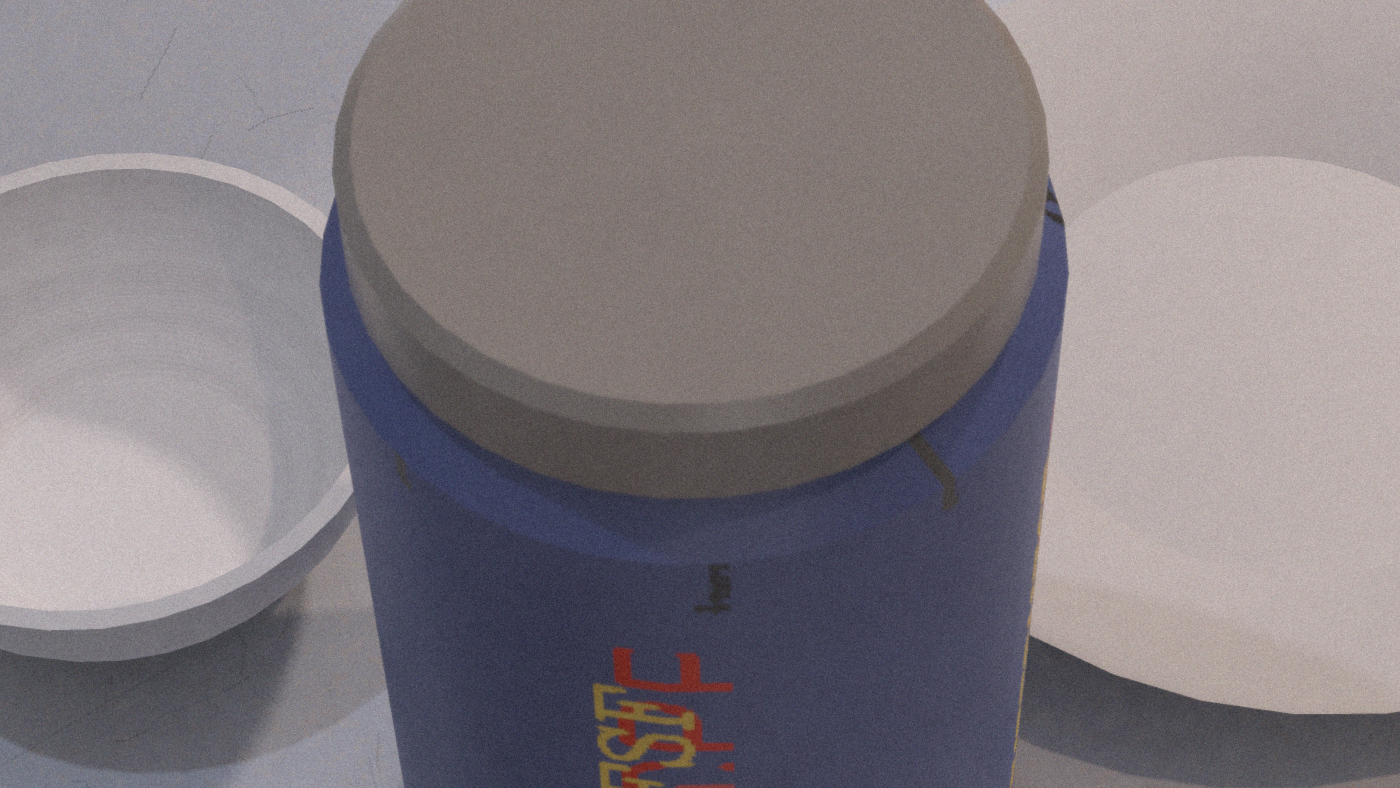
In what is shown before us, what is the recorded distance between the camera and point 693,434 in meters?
0.332

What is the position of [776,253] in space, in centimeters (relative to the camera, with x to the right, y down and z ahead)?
(0.8, -1.4, 34.3)

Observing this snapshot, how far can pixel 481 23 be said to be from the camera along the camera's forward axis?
0.362 metres

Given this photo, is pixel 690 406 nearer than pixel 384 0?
Yes

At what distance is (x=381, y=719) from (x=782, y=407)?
0.164 meters

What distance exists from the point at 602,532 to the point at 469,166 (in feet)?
0.130

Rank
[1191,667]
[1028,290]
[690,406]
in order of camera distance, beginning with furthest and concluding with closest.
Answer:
1. [1191,667]
2. [1028,290]
3. [690,406]

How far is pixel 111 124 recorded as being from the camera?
548mm

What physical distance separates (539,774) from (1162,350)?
0.161 metres

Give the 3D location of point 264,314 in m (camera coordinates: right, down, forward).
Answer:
(-0.064, -0.012, 0.508)

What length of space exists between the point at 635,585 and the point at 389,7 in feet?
0.765

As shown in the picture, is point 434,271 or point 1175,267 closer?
point 434,271

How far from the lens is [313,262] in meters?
0.498

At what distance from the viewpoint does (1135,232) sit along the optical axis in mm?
526

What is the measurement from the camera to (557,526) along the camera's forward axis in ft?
1.136

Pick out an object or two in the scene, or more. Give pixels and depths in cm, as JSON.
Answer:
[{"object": "jar", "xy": [697, 387], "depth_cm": 33.3}]

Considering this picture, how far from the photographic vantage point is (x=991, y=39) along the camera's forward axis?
14.14 inches

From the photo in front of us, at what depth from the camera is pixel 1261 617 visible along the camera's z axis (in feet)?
1.564
